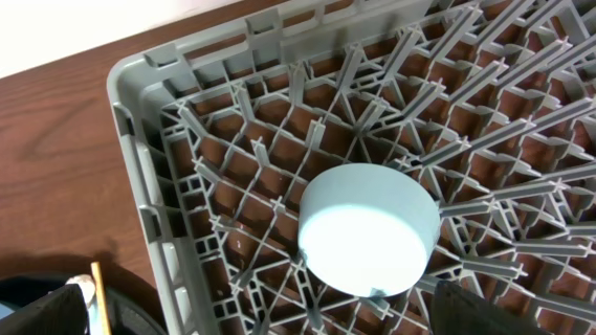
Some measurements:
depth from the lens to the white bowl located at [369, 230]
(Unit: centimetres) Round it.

~25 centimetres

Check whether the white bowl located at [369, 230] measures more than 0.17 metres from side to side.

Nope

